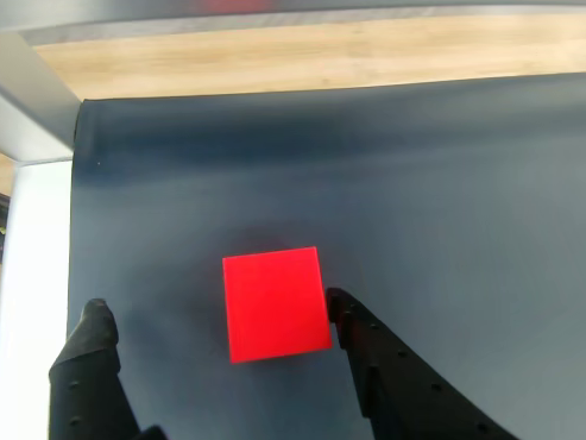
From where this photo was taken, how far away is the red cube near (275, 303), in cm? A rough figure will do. roughly 9 centimetres
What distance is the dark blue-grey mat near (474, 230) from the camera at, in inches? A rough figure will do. roughly 5 inches
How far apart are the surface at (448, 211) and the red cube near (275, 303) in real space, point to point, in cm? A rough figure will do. roughly 9 centimetres
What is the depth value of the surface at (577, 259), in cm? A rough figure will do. roughly 14 centimetres
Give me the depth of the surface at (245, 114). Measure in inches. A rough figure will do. roughly 5 inches
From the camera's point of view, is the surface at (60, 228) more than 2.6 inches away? yes
